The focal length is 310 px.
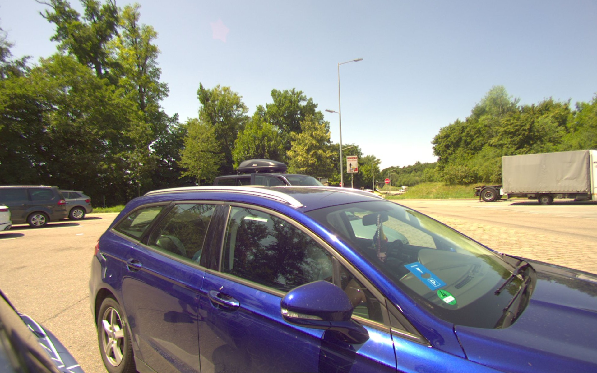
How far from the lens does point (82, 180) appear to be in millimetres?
27699

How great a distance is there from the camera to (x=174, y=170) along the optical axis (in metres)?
42.3

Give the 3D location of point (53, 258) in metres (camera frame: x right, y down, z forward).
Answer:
(-5.37, 1.59, 6.91)

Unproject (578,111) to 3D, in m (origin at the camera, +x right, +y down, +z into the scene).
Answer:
(36.13, -9.14, 39.42)

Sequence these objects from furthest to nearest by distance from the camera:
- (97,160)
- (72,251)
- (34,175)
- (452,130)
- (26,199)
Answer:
(452,130), (97,160), (34,175), (26,199), (72,251)

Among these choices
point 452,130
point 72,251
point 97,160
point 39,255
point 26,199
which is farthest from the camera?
point 452,130

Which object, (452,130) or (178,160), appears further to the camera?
(452,130)

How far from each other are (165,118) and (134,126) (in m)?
15.8

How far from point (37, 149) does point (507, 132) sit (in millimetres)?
47735

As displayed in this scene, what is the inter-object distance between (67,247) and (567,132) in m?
50.0

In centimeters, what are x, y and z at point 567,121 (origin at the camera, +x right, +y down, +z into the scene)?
(3385, -766, 3840)

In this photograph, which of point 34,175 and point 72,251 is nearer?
point 72,251

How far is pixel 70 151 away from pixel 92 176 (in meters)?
2.72

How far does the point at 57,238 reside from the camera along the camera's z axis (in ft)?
32.4

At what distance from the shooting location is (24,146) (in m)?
22.6

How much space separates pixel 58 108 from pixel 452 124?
51.5 meters

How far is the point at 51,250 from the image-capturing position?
7.86 meters

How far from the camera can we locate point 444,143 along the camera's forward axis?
46.8m

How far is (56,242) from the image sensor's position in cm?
911

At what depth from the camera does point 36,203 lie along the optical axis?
12.6 metres

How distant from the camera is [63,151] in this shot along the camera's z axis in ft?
80.0

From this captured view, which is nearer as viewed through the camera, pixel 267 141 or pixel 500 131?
pixel 267 141

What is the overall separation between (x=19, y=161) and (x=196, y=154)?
13.9m
